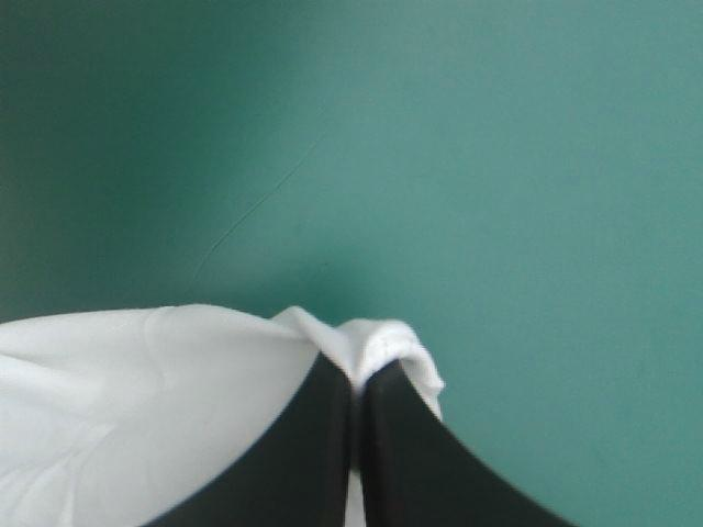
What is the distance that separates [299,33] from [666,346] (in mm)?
227

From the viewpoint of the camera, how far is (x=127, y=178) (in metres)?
0.25

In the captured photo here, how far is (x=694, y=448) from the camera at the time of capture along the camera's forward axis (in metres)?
0.25

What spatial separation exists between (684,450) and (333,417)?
0.777 ft

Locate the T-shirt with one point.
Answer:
(143, 385)

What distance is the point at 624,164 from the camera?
10.31 inches

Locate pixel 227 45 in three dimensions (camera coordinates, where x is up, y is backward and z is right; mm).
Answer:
(92, -261, -59)

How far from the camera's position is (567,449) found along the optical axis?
0.25 metres

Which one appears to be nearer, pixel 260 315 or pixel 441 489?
pixel 441 489

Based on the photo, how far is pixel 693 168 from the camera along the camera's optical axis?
10.35 inches

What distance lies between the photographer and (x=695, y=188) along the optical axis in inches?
10.31

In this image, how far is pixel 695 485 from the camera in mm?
249

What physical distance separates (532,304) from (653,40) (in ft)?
0.47

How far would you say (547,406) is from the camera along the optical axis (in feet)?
0.82

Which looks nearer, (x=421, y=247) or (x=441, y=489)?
(x=441, y=489)

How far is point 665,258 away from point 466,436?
12.5 cm

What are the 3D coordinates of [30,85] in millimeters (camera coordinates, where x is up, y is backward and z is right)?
(72, -256, -149)
